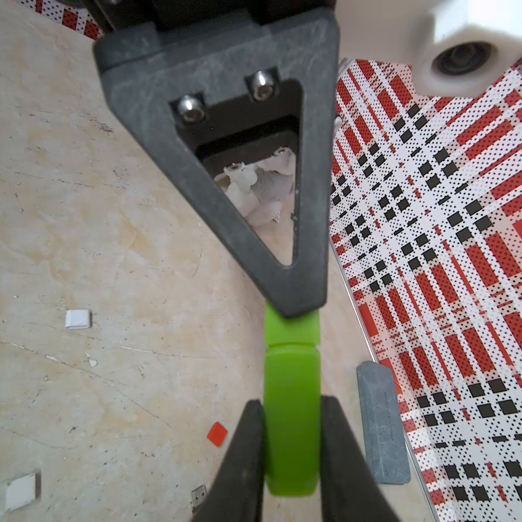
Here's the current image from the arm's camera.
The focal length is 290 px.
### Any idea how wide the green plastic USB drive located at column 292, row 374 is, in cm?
About 1.7 centimeters.

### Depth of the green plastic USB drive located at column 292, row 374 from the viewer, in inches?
About 3.5 inches.

